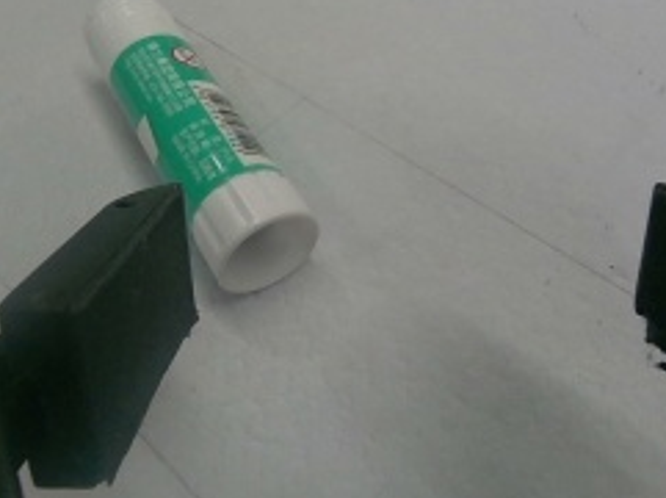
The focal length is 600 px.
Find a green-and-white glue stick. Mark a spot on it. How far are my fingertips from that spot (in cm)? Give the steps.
Where the fingertips would meet: at (408, 219), depth ≈ 11.2 cm
Green-and-white glue stick: at (197, 161), depth ≈ 13.5 cm
Ahead = object depth - fingertip depth = 13.5 - 11.2 = 2.3 cm
Right of the fingertips ≈ -4.5 cm
Down from the fingertips ≈ -1.2 cm
Straight-line distance = √(ahead² + right² + down²) = √(2.3² + (-4.5)² + (-1.2)²) = 5.2 cm
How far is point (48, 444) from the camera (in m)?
0.07
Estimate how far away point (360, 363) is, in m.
0.13
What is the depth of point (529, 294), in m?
0.14
